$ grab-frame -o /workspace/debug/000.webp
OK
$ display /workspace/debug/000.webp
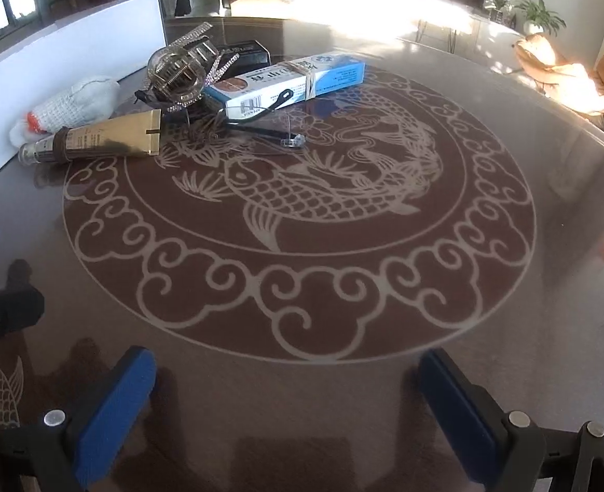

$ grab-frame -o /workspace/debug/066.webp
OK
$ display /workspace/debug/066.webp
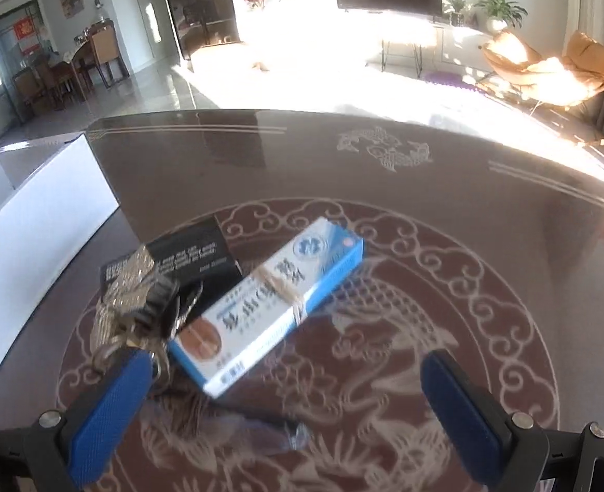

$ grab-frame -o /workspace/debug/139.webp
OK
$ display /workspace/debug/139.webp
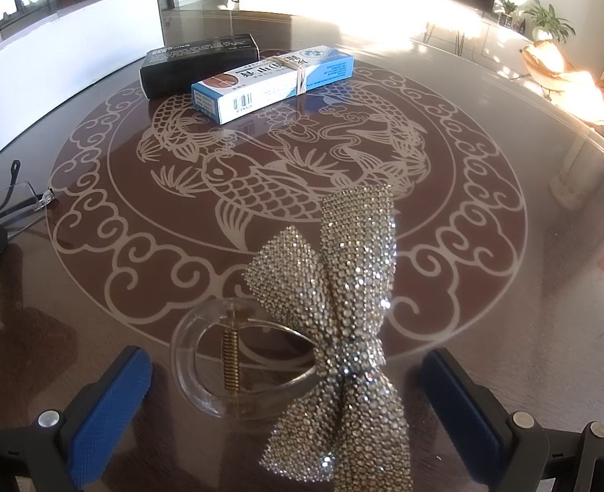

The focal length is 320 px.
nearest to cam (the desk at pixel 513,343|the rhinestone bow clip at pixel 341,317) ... rhinestone bow clip
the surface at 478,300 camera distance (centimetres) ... 13
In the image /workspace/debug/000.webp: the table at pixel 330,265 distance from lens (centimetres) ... 15
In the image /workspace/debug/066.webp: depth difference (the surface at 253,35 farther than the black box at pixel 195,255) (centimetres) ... 245
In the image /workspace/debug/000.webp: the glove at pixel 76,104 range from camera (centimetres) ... 20
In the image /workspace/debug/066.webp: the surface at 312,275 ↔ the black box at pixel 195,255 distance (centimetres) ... 8
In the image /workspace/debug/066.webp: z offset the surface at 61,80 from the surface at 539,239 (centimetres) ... 295
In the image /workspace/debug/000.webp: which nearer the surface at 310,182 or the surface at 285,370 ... surface at 285,370
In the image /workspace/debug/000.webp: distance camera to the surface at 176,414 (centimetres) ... 10
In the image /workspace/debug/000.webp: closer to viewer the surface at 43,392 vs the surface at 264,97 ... surface at 43,392
